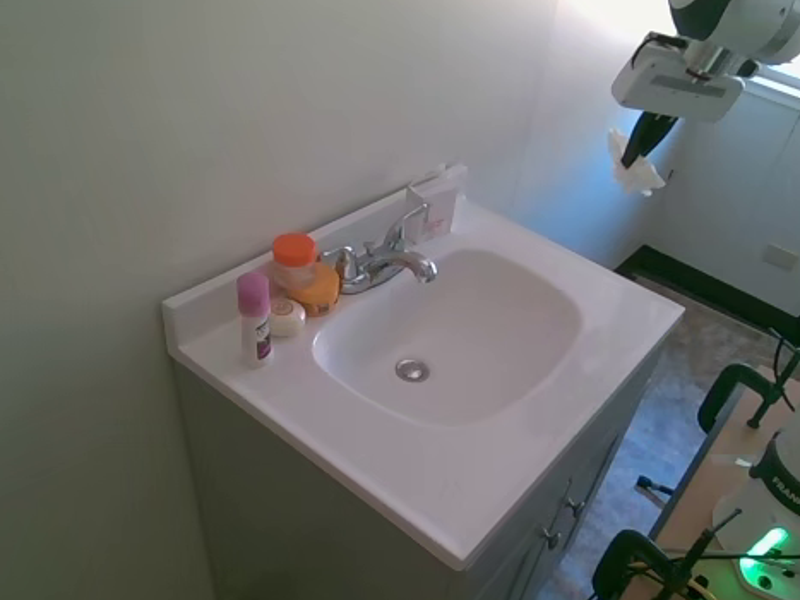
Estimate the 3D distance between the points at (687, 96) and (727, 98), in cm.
7.2
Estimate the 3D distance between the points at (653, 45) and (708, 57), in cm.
7.2
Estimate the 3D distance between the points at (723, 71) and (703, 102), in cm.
6.6
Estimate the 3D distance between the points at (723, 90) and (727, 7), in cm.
24.7
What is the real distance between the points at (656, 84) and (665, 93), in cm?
2.4
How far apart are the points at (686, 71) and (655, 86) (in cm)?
4.3
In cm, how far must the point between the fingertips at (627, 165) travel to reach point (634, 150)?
3.5
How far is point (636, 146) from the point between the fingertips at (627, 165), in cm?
4.0
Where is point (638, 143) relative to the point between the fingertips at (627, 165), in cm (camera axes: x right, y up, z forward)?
0.3, 2.0, -4.2
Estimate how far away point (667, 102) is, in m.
0.925
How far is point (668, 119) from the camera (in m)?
0.962
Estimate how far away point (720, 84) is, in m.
0.937
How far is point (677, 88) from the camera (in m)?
0.912
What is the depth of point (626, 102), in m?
0.900
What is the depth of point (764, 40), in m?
0.756
